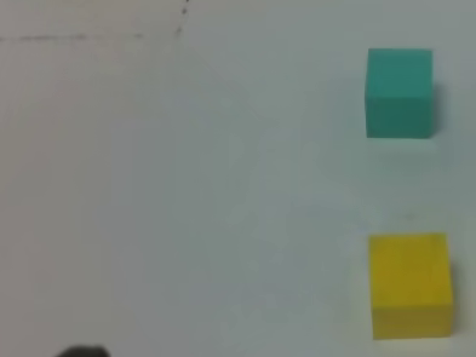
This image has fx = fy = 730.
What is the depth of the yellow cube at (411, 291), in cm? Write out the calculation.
Physical size ≈ 5.2 cm
Opposite edges: (409, 233), (414, 337)
Size in pixels = √((414 − 409)² + (337 − 233)²) = 104 px
Distance from the camera = focal length × physical size / size in pixels = 730 × 5.2 / 104 = 36.5 cm
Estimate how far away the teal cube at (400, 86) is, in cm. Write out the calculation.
Physical size ≈ 5.5 cm
Opposite edges: (400, 49), (400, 138)
Size in pixels = 138 − 49 = 89 px
Distance from the camera = focal length × physical size / size in pixels = 730 × 5.5 / 89 = 45.1 cm
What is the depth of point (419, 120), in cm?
44.4
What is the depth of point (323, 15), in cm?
53.4
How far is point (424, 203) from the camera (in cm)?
42.5
